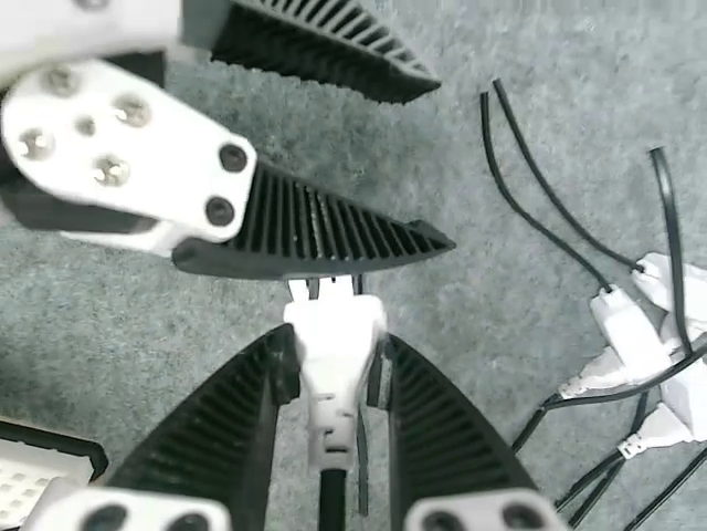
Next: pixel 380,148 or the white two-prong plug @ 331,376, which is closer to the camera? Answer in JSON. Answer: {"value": "white two-prong plug @ 331,376"}
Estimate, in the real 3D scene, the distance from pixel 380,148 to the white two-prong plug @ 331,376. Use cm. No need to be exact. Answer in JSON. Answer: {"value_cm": 15}
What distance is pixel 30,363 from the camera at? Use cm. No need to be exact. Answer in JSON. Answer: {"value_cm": 24}
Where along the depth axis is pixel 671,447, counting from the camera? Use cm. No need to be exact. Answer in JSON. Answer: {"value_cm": 33}
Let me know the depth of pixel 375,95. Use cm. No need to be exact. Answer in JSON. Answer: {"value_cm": 13}
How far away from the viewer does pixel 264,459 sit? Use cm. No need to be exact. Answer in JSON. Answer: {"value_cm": 10}
